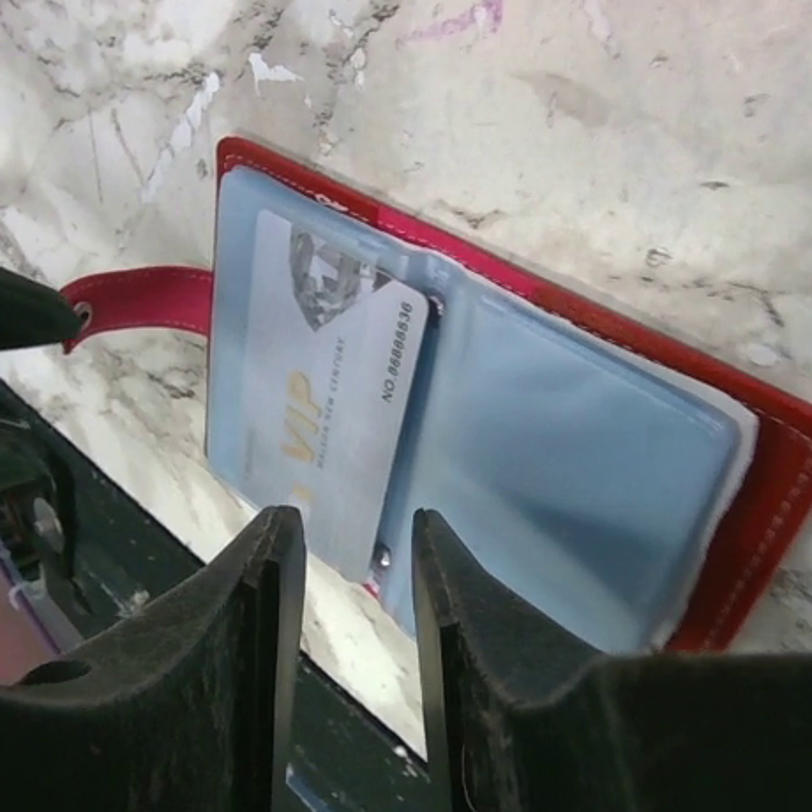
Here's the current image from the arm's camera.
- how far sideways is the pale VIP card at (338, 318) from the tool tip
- left 0.2 inches
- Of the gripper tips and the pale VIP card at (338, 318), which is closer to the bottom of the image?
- the gripper tips
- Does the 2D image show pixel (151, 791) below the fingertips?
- yes
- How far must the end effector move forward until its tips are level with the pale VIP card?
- 2.0 inches
